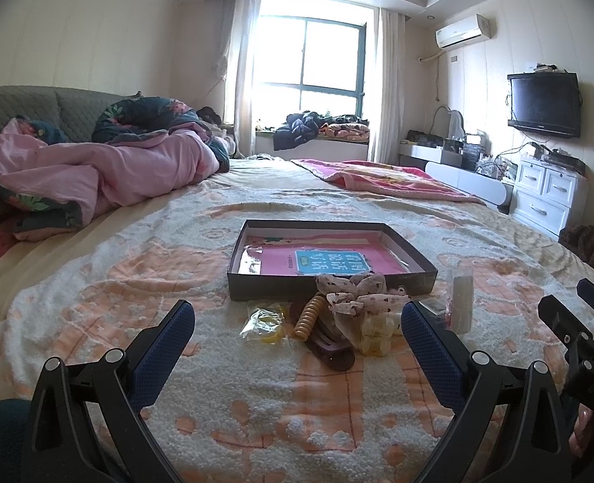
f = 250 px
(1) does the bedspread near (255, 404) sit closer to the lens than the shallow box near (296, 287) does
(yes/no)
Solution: Yes
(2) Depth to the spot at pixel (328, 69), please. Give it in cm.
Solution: Somewhere near 300.1 centimetres.
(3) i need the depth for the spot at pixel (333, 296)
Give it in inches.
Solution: Roughly 9.8 inches.
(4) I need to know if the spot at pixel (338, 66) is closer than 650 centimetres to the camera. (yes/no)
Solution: Yes
